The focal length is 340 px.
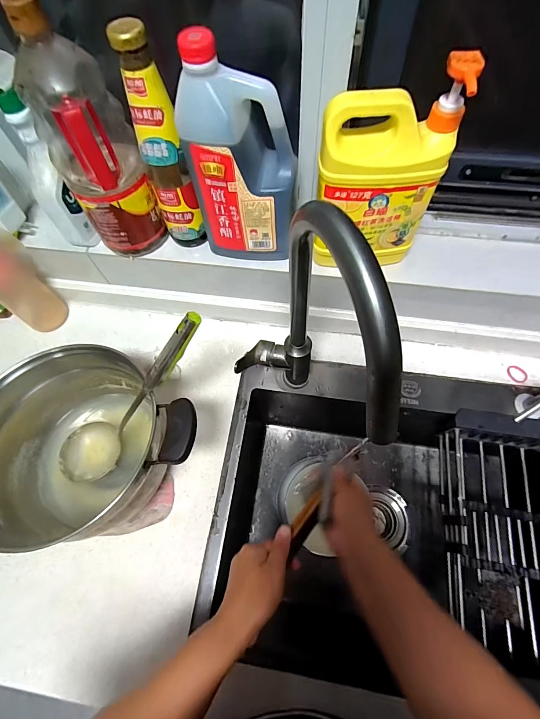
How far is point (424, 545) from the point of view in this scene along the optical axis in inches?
29.90

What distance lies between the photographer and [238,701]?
0.40 m

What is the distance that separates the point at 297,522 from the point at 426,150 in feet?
1.50

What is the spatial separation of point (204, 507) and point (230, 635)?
19.8cm

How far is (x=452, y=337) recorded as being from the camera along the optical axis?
1.988 feet

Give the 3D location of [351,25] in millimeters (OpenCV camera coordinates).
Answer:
(82, -334, 340)

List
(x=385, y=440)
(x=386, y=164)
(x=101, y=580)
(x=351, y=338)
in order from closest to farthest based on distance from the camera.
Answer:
(x=385, y=440)
(x=386, y=164)
(x=101, y=580)
(x=351, y=338)

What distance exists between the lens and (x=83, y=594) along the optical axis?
0.48m

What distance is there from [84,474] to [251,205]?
1.492 ft

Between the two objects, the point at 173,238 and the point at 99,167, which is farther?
the point at 173,238

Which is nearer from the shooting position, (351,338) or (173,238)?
(173,238)

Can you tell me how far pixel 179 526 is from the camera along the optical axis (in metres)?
0.51

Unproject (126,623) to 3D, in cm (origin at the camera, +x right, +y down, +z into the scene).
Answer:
(-19.8, 36.4, 46.8)

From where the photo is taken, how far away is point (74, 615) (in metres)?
0.47

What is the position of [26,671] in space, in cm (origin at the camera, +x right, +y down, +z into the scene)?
(-32.1, 41.3, 44.8)

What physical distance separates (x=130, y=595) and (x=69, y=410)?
0.950 ft

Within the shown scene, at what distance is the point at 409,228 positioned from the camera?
0.46m

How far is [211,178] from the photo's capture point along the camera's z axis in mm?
408

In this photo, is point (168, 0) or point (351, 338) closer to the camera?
point (168, 0)

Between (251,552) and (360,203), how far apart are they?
0.43m

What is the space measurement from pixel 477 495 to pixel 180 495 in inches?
19.35

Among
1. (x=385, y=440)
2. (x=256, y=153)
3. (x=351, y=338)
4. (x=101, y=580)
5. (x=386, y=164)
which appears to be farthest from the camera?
(x=351, y=338)

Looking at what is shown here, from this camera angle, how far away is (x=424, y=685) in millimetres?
287
